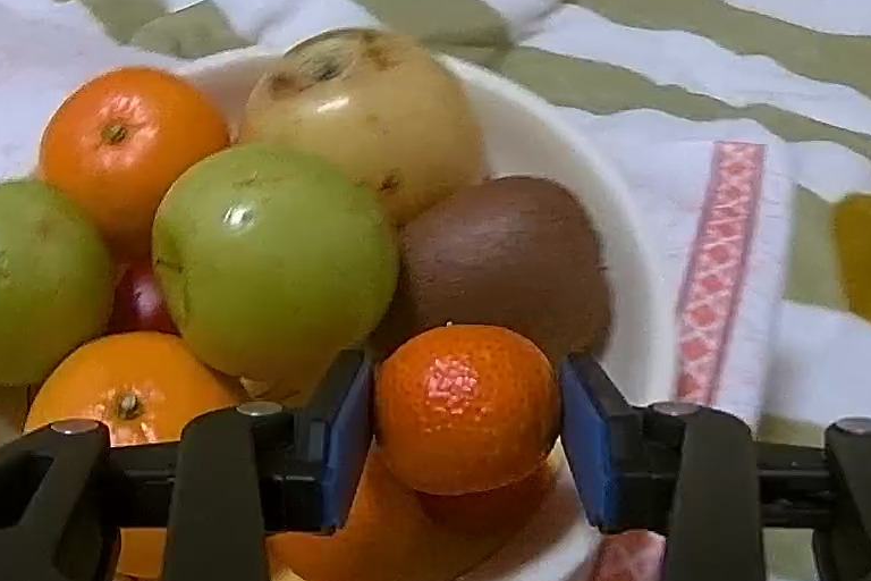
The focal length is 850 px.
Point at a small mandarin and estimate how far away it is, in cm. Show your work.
Position in the image: (466, 410)
Endpoints: (468, 325), (468, 495)
Size in the image = 495 - 325 = 170 px
Actual size ≈ 2.8 cm
Depth = focal length · actual size / size in the image = 850 · 2.8 / 170 = 14.0 cm
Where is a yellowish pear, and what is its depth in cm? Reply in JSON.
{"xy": [364, 120], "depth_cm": 21.7}
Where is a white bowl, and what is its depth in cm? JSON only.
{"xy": [634, 289], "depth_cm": 22.0}
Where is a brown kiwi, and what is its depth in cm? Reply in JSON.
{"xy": [506, 262], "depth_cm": 20.1}
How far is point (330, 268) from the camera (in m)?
0.172
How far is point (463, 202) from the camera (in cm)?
21.1
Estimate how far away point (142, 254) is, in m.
0.222
